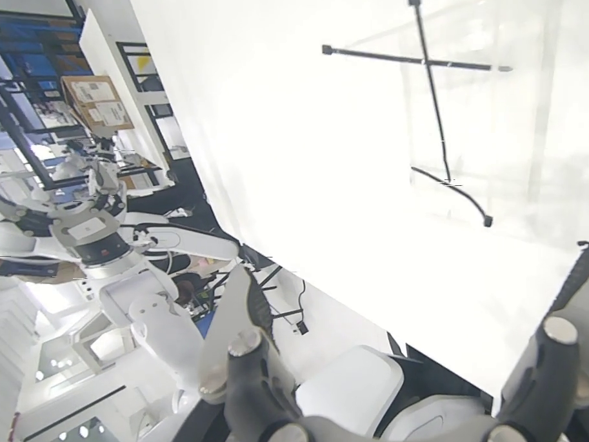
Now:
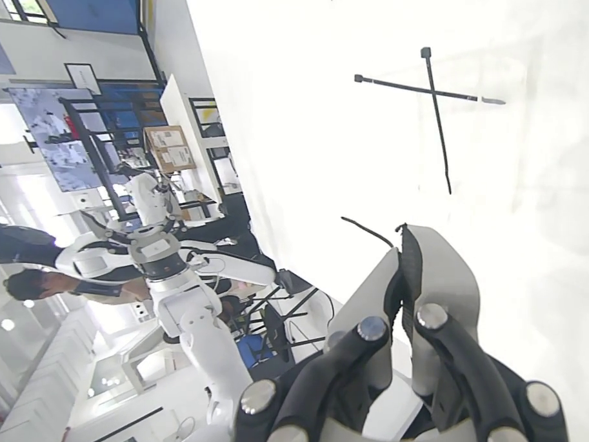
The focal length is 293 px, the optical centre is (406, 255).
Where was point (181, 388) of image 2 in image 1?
[144, 365]
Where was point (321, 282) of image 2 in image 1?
[289, 265]
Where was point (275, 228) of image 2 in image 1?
[234, 201]
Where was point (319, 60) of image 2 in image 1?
[272, 1]
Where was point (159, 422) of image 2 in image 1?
[122, 400]
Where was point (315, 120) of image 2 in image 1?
[271, 80]
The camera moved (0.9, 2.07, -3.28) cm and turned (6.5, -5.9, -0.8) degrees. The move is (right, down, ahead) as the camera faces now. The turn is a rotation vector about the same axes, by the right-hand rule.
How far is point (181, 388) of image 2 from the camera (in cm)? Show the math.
Same point in image 1: (144, 365)
Lens distortion: too large to triangulate
Depth by eye ≈ 492.6 cm
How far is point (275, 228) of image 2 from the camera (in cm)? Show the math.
Same point in image 1: (234, 201)
Lens distortion: small
Without the rotation = (234, 201) rotated by (-6.5, 5.9, 0.8) degrees = (275, 235)
Parallax in y = 235 - 228 = 7 px, too small to triangulate
Depth by eye ≈ 61.9 cm
